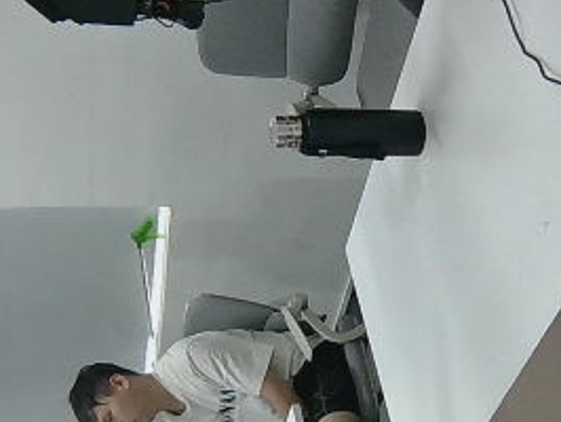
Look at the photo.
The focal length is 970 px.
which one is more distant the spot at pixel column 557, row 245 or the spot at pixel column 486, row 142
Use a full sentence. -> When the spot at pixel column 557, row 245 and the spot at pixel column 486, row 142 are compared by camera distance, the farther is the spot at pixel column 486, row 142.
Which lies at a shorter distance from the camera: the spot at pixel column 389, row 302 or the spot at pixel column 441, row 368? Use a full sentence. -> Between the spot at pixel column 389, row 302 and the spot at pixel column 441, row 368, the one more in the foreground is the spot at pixel column 441, row 368.
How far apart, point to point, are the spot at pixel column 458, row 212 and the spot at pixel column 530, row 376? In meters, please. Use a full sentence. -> The Euclidean distance from the spot at pixel column 458, row 212 to the spot at pixel column 530, row 376 measures 0.45 m.
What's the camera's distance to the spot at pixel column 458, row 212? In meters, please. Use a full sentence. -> The spot at pixel column 458, row 212 appears at a camera distance of 1.34 m.
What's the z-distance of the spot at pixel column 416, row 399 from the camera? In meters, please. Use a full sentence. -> The spot at pixel column 416, row 399 sits 1.50 m from the camera.
